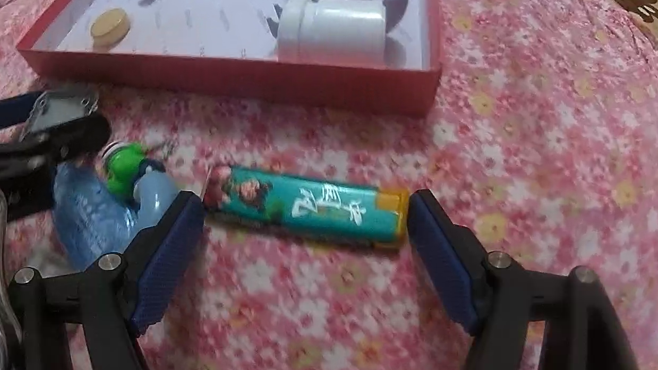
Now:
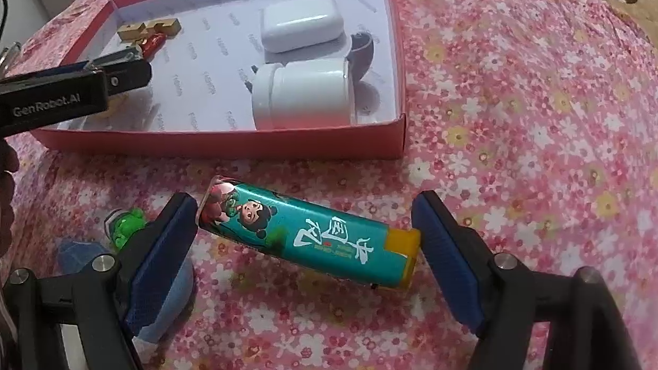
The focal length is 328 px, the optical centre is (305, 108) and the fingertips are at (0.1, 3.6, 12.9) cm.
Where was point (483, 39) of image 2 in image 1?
[514, 14]
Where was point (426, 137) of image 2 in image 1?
[451, 100]
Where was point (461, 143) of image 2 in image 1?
[487, 111]
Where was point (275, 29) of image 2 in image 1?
out of view
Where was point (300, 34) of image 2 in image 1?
out of view
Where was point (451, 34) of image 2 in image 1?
[480, 8]
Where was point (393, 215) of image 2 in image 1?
[414, 174]
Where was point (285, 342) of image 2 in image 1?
[282, 306]
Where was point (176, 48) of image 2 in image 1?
out of view
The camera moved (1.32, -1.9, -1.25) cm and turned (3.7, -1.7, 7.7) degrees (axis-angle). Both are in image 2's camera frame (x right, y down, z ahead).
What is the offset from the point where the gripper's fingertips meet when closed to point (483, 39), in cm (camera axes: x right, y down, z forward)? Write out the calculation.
Match in image 1: (514, 14)
Lens distortion: too large to triangulate
Depth by eye ≈ 16.6 cm
Right of the camera ≈ 10.2 cm
Down from the camera ≈ -4.0 cm
Offset = (right, down, depth) - fingertips = (10.2, -4.0, 16.6) - (0.1, 3.6, 12.9) = (10.1, -7.6, 3.7) cm
Would the fingertips close on that exact spot? no
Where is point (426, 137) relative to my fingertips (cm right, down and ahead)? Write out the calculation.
Match in image 1: (451, 100)
Lens distortion: too large to triangulate
Depth by eye ≈ 15.5 cm
Right of the camera ≈ 6.0 cm
Down from the camera ≈ 1.5 cm
Offset = (right, down, depth) - fingertips = (6.0, 1.5, 15.5) - (0.1, 3.6, 12.9) = (5.9, -2.1, 2.6) cm
Would the fingertips close on that exact spot? no
